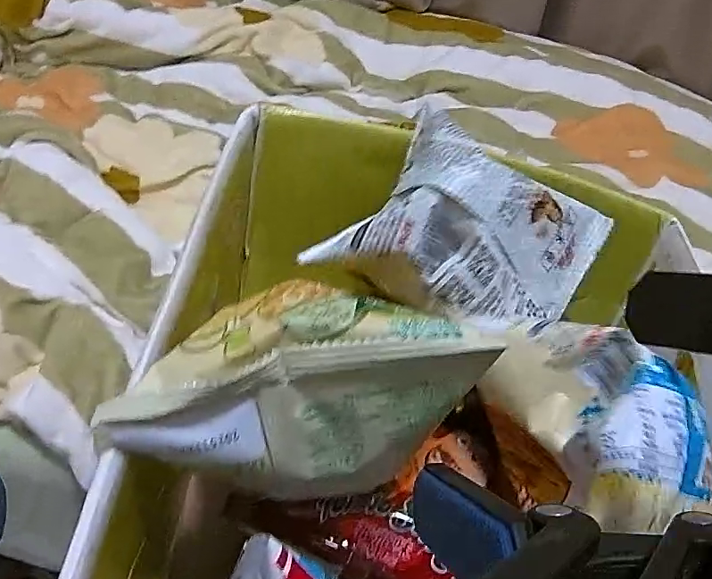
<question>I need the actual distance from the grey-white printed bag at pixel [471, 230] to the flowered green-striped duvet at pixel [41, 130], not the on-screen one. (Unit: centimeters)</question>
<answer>Around 60.9 cm</answer>
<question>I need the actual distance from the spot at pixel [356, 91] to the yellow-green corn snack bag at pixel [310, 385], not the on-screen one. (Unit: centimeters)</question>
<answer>Around 86.7 cm</answer>
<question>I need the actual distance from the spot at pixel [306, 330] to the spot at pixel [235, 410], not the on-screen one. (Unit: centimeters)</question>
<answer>Around 3.0 cm</answer>
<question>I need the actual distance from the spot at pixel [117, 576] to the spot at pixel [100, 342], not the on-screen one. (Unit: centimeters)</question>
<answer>Around 38.5 cm</answer>
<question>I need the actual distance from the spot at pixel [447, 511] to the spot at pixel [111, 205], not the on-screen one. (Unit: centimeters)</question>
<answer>Around 59.5 cm</answer>
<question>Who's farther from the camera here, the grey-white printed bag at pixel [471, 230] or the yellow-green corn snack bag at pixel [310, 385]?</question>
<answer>The grey-white printed bag</answer>
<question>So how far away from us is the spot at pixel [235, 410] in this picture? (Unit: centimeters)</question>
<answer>Around 17.8 cm</answer>
